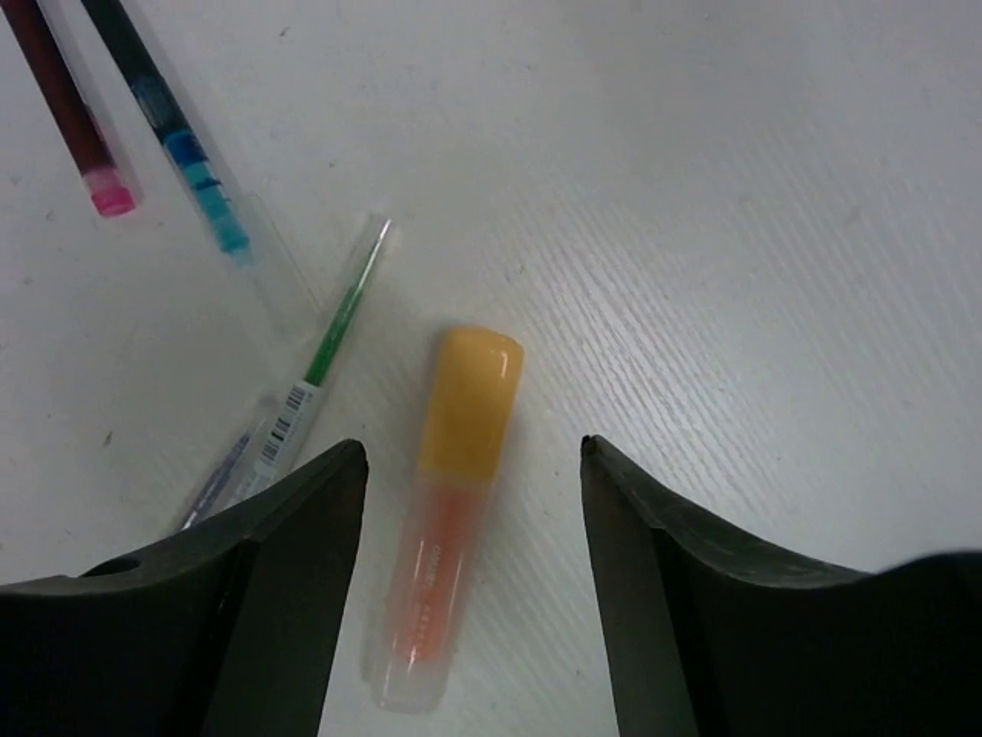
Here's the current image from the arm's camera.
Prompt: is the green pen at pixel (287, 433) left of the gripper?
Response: yes

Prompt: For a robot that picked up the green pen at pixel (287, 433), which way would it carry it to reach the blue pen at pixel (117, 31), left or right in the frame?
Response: left

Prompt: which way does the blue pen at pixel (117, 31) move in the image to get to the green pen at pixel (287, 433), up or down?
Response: down

